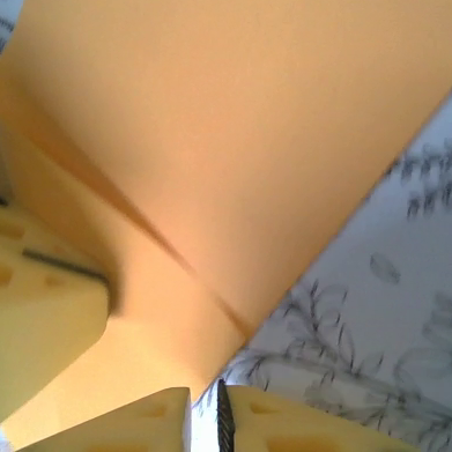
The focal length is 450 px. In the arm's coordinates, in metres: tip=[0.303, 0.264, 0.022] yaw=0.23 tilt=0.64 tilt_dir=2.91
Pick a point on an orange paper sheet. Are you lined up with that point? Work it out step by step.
Orange paper sheet: pixel (223, 102)
Where the gripper would land if lowered straight down: (233, 384)
Offset right in the image ≈ -0.001 m
Offset up in the image ≈ 0.062 m
Image right, in the arm's axes = (cos(yaw), sin(yaw)) = (cos(0.23), sin(0.23)) = (0.974, 0.228)
Image up, in the arm's axes = (-sin(yaw), cos(yaw)) = (-0.228, 0.974)
Move = offset right × image right + offset up × image up = -0.001 × (0.974, 0.228) + 0.062 × (-0.228, 0.974) = (-0.015, 0.060) m
Target = tip + move = (0.303, 0.264) + (-0.015, 0.060) = (0.288, 0.324) m
Distance to move = √((-0.015)² + 0.060²) = 0.062 m
Lined up (within 0.02 m)? 0.062 ≥ 0.02, so no
